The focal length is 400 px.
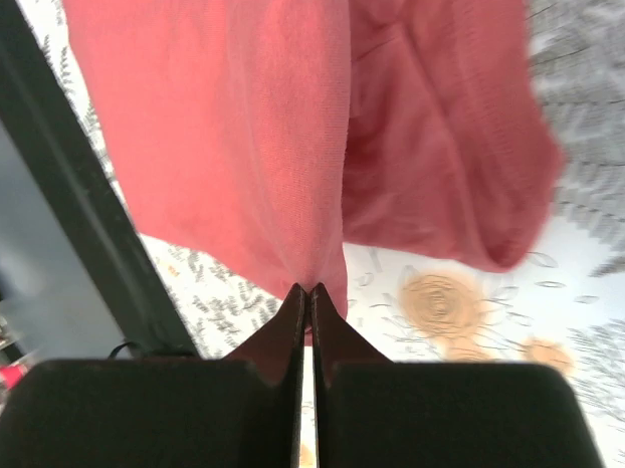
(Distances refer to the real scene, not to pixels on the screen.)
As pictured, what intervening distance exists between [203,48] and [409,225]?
0.127 meters

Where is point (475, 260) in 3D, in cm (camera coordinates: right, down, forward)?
(7.6, 1.3, 18.4)

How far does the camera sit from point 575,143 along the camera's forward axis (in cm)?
15.3

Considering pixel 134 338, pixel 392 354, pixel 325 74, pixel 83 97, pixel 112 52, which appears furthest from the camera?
pixel 134 338

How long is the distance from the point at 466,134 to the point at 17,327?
726mm

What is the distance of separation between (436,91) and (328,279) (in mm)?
91

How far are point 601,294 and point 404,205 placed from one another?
0.093 meters

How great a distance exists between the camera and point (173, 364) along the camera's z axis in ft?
0.111

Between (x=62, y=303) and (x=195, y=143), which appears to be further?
(x=62, y=303)

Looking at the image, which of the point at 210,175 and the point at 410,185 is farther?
the point at 210,175

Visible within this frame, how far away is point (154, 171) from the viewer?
0.234 m

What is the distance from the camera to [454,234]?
0.183m

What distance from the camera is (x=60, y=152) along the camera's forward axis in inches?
13.52

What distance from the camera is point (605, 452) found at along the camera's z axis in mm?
198

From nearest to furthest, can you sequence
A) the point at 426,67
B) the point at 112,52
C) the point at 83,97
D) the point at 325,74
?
the point at 325,74 < the point at 426,67 < the point at 112,52 < the point at 83,97

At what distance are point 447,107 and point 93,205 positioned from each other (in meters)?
0.314

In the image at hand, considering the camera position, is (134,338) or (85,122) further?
(134,338)

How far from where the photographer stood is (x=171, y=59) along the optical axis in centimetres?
19.4

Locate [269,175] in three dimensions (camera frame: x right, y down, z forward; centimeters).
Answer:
(-1.4, -1.9, 13.0)

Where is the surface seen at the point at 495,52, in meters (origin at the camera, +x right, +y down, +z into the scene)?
(0.070, -0.070, 0.151)

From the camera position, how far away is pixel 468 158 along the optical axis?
170mm

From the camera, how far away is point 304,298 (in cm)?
12.6

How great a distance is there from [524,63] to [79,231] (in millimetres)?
392
